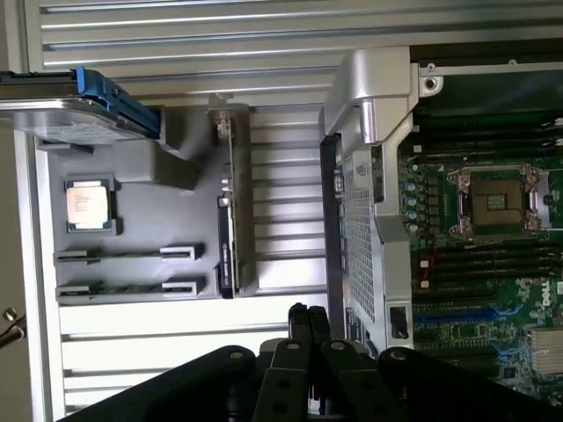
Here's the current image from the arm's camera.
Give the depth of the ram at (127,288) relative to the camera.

Roughly 36.5 cm from the viewpoint.

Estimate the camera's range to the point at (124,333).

Its depth is about 37.9 cm.

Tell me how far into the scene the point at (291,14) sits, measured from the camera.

Approximately 37.0 cm.

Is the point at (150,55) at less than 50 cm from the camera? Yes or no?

yes

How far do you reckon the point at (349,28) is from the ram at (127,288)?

The distance is about 36.5 cm.

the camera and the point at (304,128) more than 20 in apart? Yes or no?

no

